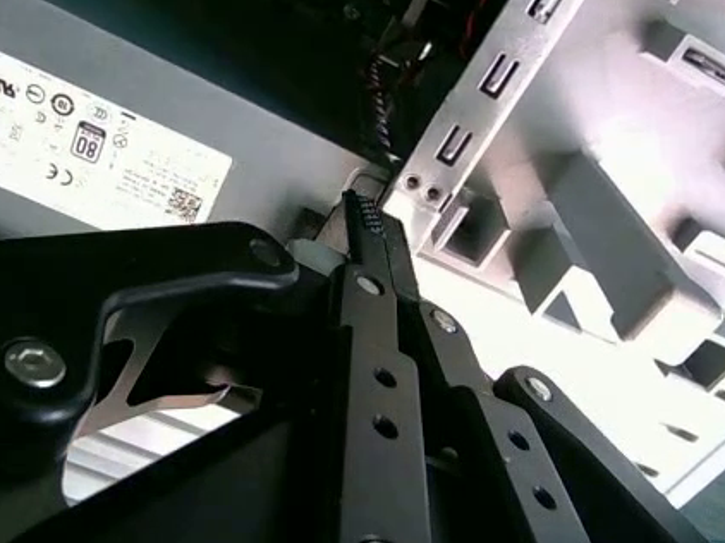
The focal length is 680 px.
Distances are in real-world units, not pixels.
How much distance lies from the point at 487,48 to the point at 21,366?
14.5 cm

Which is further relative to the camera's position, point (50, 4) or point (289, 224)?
point (289, 224)

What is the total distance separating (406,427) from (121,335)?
0.134 feet

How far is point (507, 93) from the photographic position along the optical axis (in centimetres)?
18.5

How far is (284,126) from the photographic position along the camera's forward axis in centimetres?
20.2

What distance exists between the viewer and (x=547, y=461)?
0.313ft

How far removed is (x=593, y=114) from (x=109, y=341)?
1.060 ft

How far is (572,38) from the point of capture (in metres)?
0.341

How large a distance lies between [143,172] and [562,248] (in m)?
0.244

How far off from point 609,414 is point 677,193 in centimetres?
16.9

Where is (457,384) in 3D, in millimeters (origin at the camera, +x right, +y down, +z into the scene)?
(15, 18, 109)

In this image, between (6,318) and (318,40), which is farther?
(318,40)

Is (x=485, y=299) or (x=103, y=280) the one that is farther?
(x=485, y=299)

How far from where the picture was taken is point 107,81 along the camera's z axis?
194 millimetres

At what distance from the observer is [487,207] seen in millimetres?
372

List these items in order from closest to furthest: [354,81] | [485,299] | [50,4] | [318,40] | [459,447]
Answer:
[459,447], [50,4], [354,81], [318,40], [485,299]

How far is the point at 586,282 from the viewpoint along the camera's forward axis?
41.2cm

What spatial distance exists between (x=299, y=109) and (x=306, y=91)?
2.3cm

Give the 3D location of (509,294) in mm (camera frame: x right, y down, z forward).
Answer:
(89, 14, 423)

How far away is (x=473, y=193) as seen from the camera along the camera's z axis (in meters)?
0.369

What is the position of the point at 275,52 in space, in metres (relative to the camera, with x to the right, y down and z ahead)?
(-0.033, -0.083, 0.257)

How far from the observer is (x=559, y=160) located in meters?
0.373

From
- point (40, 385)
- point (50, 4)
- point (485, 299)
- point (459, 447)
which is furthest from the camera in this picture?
point (485, 299)
